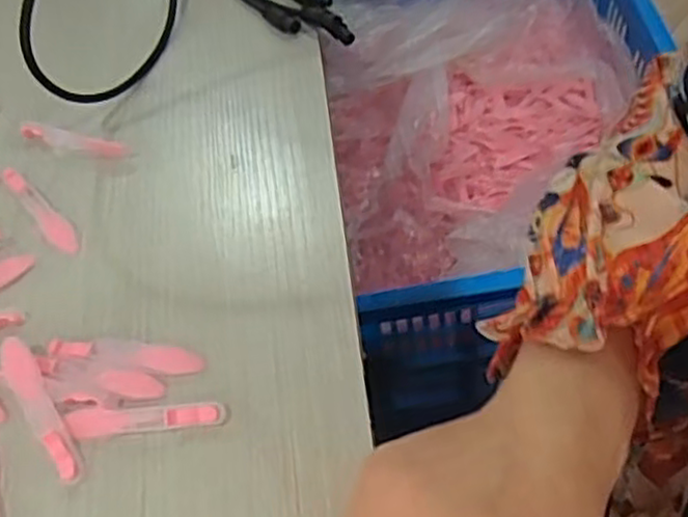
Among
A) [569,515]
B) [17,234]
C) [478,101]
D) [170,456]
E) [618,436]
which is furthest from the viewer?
[478,101]

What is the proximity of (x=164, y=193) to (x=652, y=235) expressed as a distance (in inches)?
10.10

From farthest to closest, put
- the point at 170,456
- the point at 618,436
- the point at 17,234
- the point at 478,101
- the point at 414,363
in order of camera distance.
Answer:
the point at 478,101
the point at 414,363
the point at 17,234
the point at 170,456
the point at 618,436

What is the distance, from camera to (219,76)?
1.546ft

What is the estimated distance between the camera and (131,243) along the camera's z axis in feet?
1.324

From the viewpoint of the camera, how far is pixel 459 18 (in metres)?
1.037

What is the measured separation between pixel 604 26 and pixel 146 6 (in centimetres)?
67.7

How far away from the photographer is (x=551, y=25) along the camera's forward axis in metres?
1.037

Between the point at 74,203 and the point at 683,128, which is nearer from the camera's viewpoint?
the point at 683,128

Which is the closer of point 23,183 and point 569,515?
point 569,515

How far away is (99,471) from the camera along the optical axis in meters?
0.333

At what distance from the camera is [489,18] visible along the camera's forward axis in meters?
1.027

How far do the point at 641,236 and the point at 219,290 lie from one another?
0.199 meters

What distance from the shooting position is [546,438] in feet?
0.854

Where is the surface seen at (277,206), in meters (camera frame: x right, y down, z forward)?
(-0.036, -0.028, 0.407)

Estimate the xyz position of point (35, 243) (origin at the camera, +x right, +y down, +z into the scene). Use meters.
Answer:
(-0.170, -0.008, 0.412)

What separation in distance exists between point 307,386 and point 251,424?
3.1 centimetres

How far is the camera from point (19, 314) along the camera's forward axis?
384 millimetres

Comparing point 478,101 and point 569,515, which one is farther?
point 478,101

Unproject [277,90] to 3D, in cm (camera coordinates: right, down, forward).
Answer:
(-4.1, -10.3, 46.3)

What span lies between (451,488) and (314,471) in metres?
0.099

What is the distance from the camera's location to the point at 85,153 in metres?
0.442

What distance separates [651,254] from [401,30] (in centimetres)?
79.7
